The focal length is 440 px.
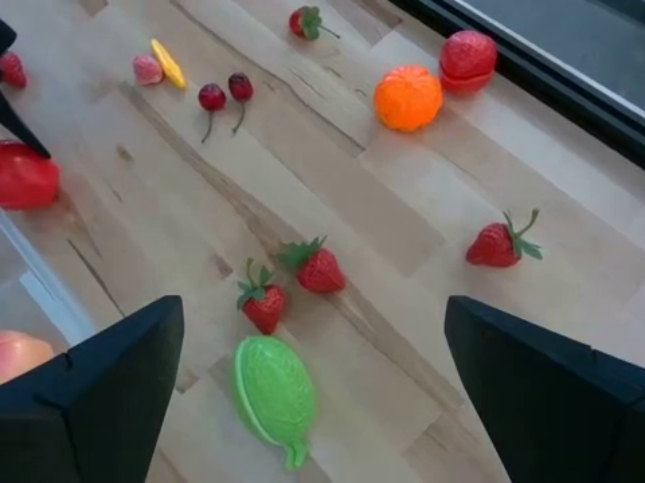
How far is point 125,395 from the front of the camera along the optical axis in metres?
0.071

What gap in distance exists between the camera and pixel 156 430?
8.6 centimetres

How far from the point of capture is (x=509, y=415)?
0.285 ft

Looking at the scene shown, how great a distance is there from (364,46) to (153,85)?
19.8 centimetres

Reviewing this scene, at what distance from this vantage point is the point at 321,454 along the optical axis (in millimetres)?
290

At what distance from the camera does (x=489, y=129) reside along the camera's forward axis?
35.9cm

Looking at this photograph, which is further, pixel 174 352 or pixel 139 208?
pixel 139 208

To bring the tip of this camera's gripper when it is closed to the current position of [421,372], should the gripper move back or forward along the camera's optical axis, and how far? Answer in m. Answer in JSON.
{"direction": "forward", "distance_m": 0.194}

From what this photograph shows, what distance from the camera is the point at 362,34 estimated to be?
399 millimetres

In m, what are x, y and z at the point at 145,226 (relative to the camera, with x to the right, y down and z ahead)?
(-0.147, -0.013, 0.351)

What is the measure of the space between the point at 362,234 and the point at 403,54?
6.76 inches

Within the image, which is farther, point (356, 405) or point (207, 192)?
point (207, 192)

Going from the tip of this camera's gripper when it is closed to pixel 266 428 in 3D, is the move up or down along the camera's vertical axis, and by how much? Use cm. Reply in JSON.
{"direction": "down", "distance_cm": 9.5}

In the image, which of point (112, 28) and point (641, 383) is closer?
point (641, 383)

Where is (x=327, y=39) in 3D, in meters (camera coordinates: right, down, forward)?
(0.004, -0.185, 0.400)

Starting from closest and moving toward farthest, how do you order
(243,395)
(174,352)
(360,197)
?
(174,352) < (243,395) < (360,197)

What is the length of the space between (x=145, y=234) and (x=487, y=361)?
1.030 feet

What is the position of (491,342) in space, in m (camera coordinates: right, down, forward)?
(0.034, 0.021, 0.092)

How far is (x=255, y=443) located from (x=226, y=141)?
0.788 ft

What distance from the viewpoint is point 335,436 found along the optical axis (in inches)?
11.53

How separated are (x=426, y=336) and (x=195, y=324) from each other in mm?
168

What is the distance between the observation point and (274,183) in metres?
0.356

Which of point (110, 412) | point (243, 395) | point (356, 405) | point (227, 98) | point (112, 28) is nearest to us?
point (110, 412)

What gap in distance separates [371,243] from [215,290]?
0.406 ft

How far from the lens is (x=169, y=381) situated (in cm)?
9.2

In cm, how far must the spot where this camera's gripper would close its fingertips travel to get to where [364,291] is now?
21.7

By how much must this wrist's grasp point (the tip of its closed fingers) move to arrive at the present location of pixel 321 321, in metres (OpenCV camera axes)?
(-0.002, 0.040, 0.209)
